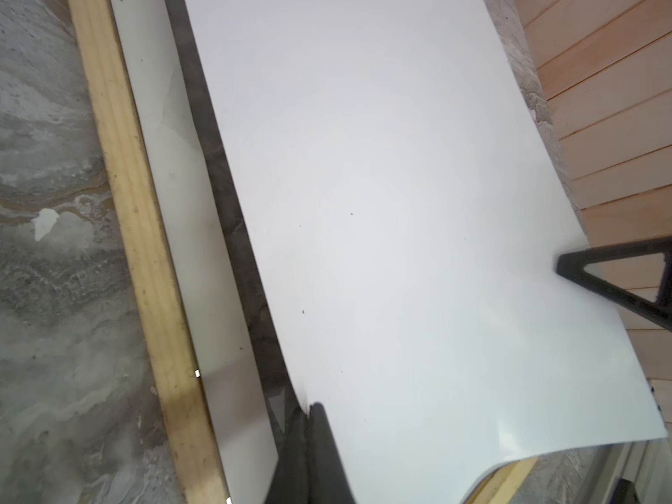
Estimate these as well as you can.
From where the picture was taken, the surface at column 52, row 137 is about 11 centimetres away.
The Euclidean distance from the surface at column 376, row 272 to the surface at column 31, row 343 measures 14 centimetres.
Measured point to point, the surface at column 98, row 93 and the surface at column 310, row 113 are 10 centimetres apart.
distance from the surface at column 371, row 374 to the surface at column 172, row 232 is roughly 11 centimetres
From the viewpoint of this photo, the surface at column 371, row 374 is 12 centimetres away.
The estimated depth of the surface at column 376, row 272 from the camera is 14 centimetres.
